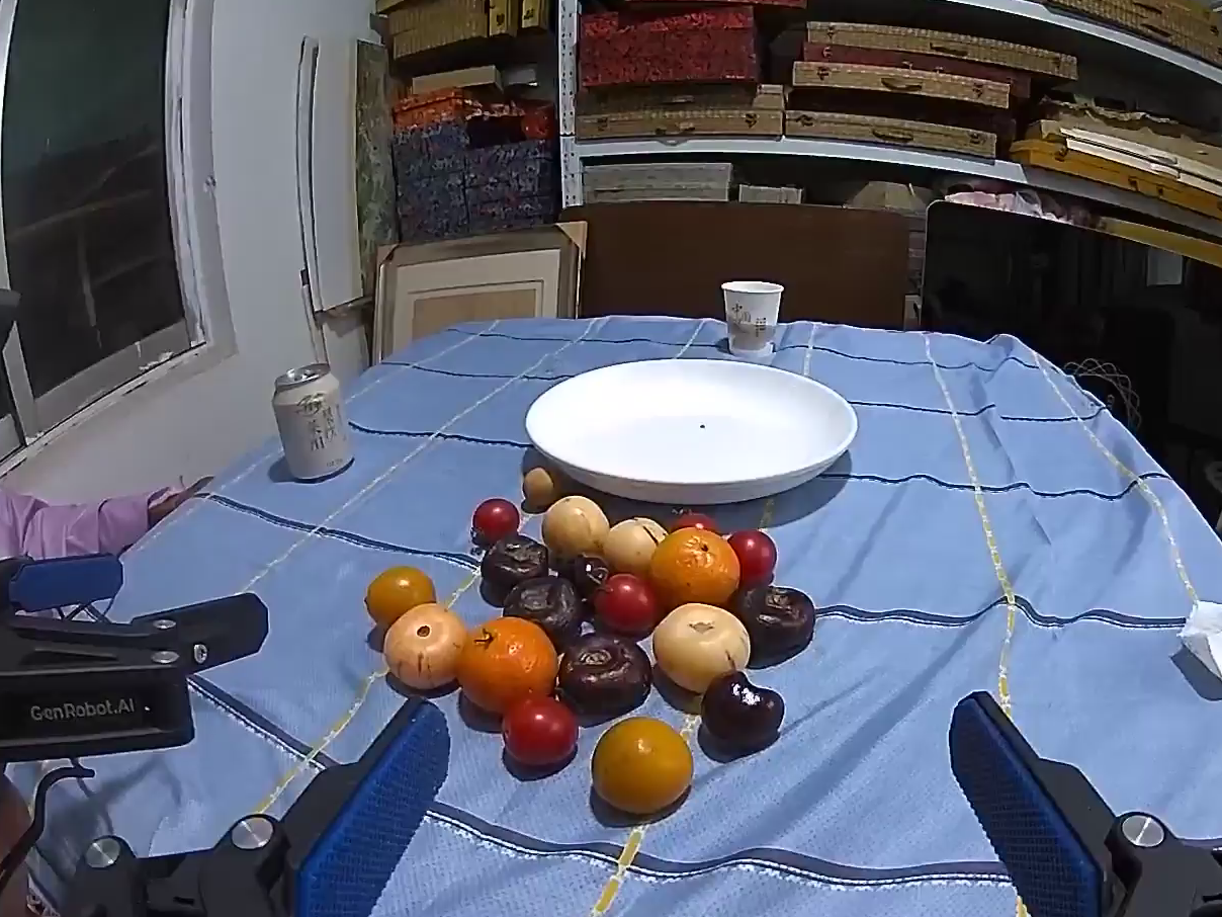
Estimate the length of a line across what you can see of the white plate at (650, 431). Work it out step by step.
Actual size ≈ 24.5 cm
Edge pixels: (526, 428), (853, 435)
Size in pixels = √((853 − 526)² + (435 − 428)²) = 327 px
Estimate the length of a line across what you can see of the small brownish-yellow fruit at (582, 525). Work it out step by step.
Actual size ≈ 3.9 cm
Edge pixels: (542, 532), (607, 521)
Size in pixels = √((607 − 542)² + (532 − 521)²) = 66 px
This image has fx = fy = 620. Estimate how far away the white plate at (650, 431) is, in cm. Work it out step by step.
Depth = focal length × actual size ÷ size in pixels = 620 × 24.5 ÷ 327 = 46.5 cm
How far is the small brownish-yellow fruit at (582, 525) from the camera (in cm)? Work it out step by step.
Depth = focal length × actual size ÷ size in pixels = 620 × 3.9 ÷ 66 = 36.6 cm
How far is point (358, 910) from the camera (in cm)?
6.8
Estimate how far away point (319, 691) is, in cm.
26.4
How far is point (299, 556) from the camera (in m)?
0.37
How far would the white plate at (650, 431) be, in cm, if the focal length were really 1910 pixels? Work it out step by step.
Depth = focal length × actual size ÷ size in pixels = 1910 × 24.5 ÷ 327 = 143.1 cm
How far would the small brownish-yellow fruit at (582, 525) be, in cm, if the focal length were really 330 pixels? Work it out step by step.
Depth = focal length × actual size ÷ size in pixels = 330 × 3.9 ÷ 66 = 19.5 cm
